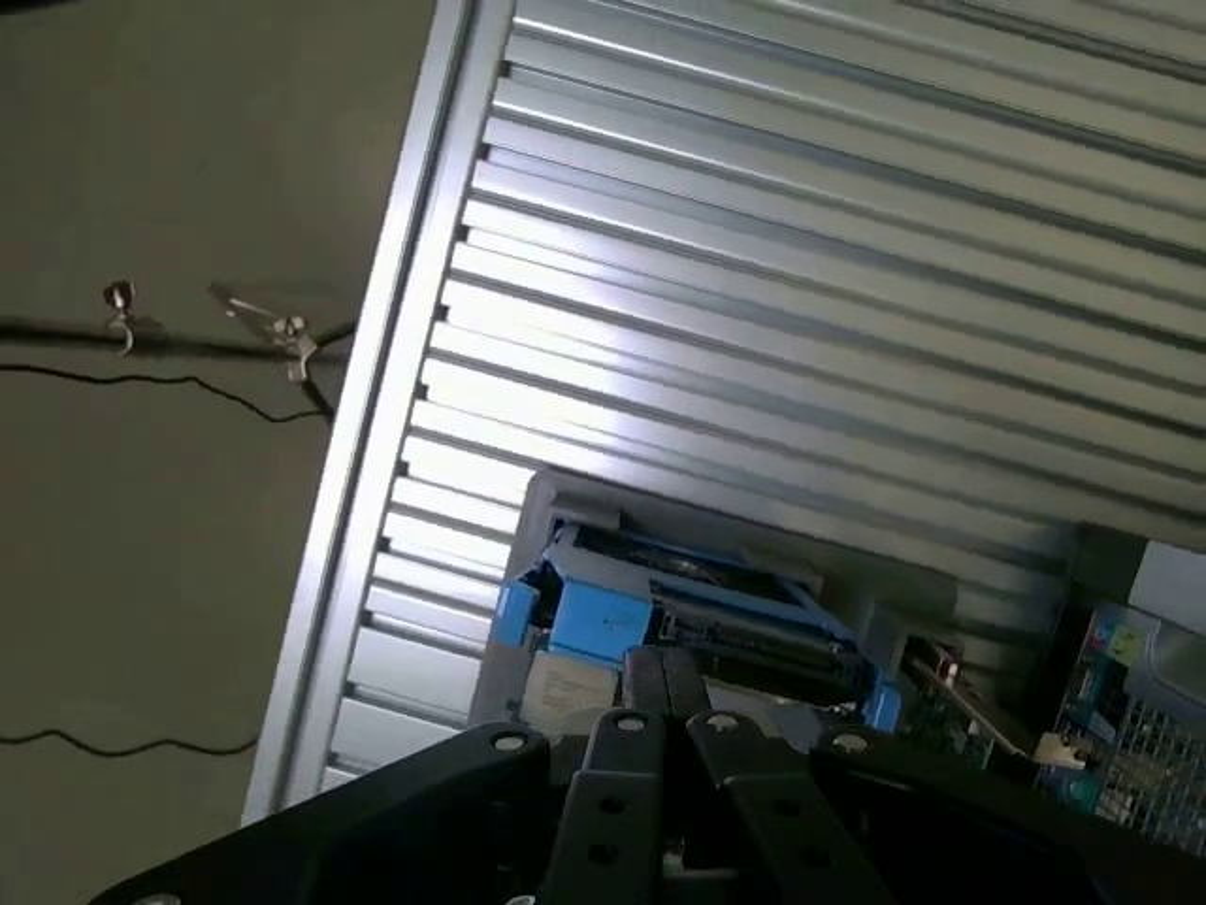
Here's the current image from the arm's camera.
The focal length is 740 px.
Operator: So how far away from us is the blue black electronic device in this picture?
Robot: I'd say 21.1 cm.
